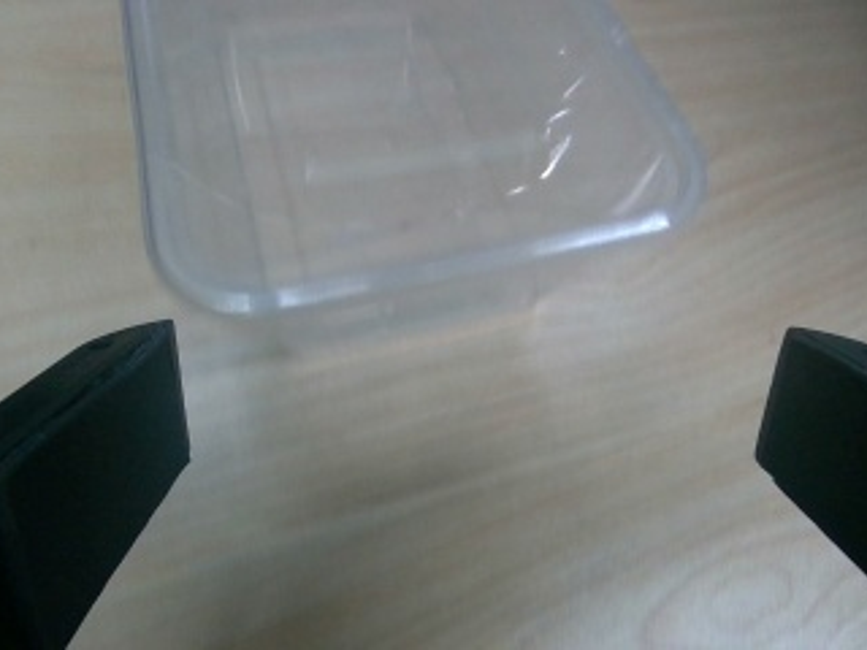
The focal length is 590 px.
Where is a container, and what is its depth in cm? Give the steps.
Location: (399, 147)
Edge pixels: (142, 163), (703, 163)
Size in pixels = 703 - 142 = 561 px
True size ~ 20.0 cm
Depth = focal length * true size / size in pixels = 590 * 20.0 / 561 = 21.0 cm
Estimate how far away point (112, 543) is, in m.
0.070
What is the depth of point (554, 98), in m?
0.226
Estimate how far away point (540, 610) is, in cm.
14.9
